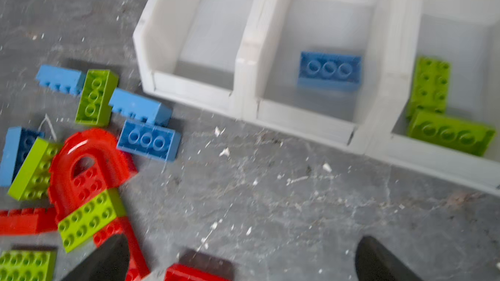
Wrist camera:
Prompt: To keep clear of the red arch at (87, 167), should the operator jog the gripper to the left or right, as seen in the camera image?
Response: right

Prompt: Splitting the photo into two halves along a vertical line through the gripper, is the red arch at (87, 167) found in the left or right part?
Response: left

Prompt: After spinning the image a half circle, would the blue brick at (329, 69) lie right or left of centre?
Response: left

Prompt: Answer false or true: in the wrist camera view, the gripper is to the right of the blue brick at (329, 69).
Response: false

